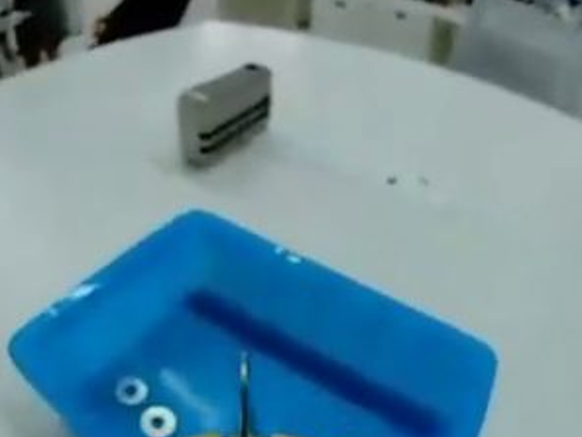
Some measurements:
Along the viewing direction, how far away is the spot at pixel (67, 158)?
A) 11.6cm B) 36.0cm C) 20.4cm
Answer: B)
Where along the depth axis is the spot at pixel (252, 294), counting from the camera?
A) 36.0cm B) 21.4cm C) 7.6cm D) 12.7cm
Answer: B)
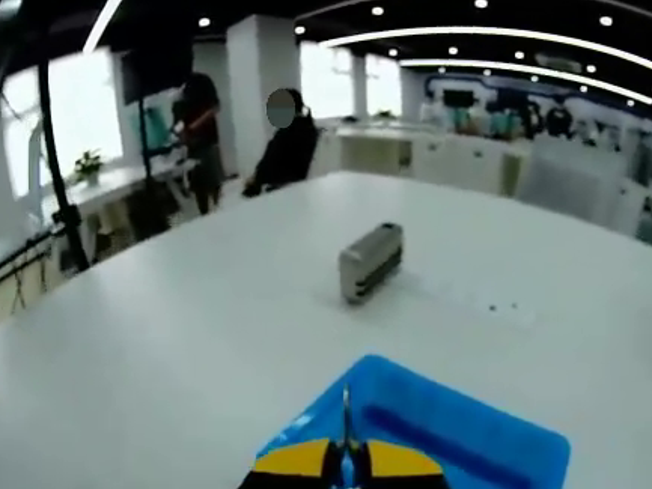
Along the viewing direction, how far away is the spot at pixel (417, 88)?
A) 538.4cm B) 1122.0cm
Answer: A)
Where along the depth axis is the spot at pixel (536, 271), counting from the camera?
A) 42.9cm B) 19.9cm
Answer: A)
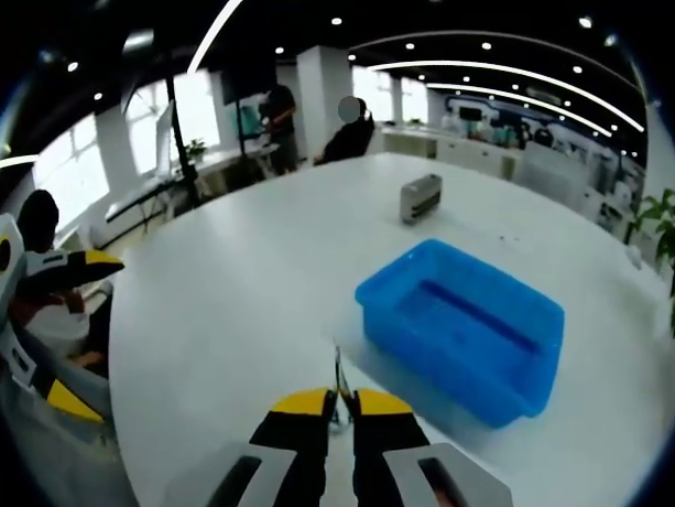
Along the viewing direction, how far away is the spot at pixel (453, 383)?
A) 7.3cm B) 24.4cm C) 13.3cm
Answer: C)
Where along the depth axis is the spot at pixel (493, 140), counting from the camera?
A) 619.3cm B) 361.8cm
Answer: B)
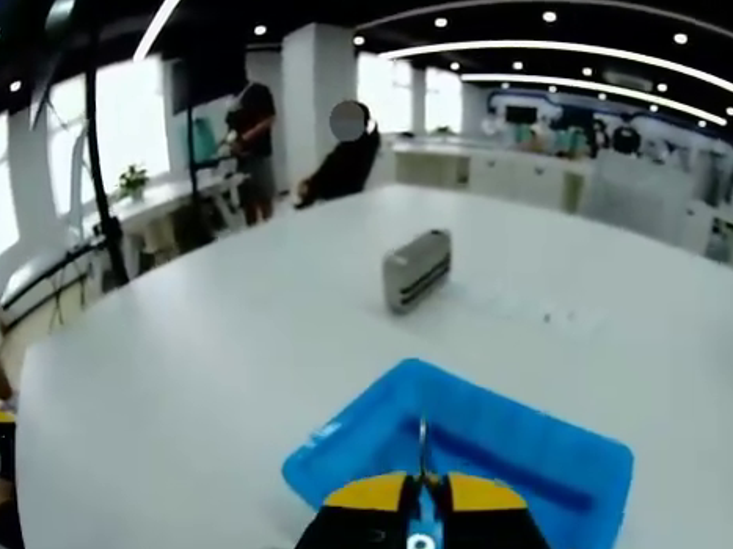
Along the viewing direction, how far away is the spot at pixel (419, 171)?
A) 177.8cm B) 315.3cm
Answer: B)
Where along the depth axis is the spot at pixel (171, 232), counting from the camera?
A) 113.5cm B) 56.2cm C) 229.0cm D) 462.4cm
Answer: C)
